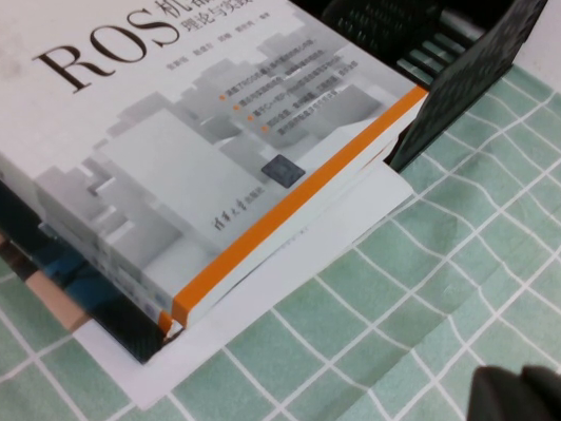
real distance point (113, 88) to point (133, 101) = 0.5 in
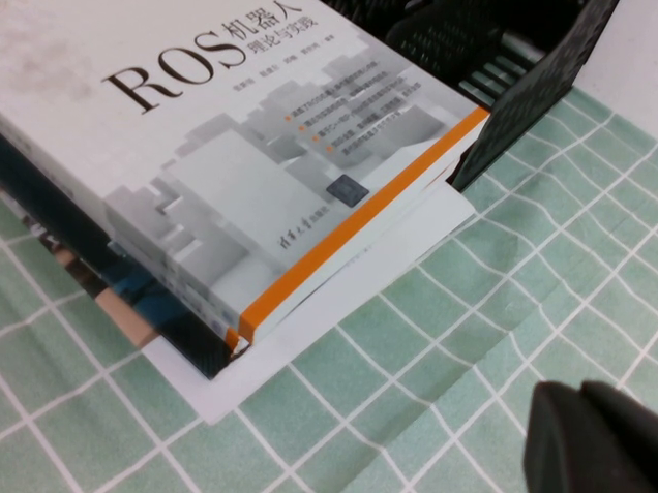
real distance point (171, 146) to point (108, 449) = 5.6 in
